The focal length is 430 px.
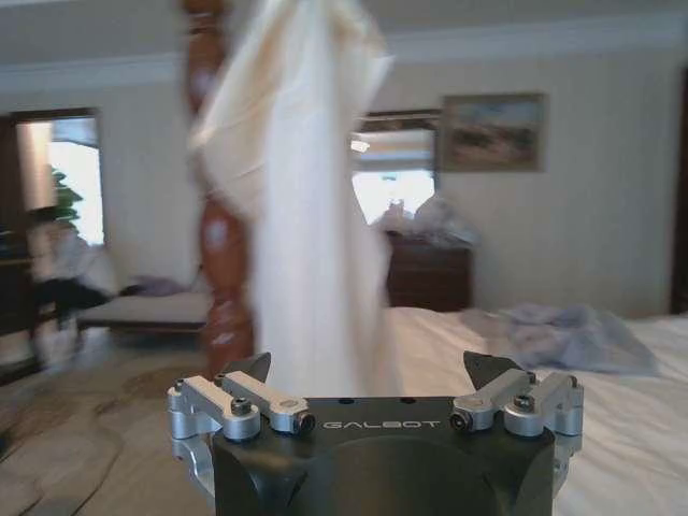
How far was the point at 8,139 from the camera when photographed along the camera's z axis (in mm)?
3898

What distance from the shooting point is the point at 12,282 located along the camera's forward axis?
2858 millimetres

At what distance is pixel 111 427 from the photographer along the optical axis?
2077mm

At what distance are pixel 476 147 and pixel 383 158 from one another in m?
0.762

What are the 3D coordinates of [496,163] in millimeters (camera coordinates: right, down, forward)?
(1216, -815, 3431)

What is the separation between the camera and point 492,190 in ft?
11.344

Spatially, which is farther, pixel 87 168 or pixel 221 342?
pixel 87 168

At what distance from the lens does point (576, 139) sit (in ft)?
10.928

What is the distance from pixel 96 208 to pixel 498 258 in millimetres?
3700

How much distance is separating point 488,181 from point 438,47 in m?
1.152

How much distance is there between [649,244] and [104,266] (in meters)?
4.343

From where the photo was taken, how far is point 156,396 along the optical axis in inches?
96.77

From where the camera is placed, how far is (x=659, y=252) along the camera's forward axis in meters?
3.317

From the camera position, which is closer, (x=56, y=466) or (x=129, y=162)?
(x=56, y=466)

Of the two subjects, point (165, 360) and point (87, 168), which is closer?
point (165, 360)

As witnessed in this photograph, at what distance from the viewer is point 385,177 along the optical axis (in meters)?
3.532

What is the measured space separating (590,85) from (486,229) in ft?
4.456

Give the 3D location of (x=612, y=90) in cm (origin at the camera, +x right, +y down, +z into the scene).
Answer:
(206.5, -134.9, 326.3)

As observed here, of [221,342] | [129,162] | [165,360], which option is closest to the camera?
[221,342]

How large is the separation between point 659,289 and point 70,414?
4147mm

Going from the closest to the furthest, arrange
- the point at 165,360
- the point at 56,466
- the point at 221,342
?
the point at 221,342 < the point at 56,466 < the point at 165,360

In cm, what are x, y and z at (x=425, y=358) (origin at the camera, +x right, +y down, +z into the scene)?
(20.8, 24.9, 112.0)

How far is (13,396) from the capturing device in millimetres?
2464
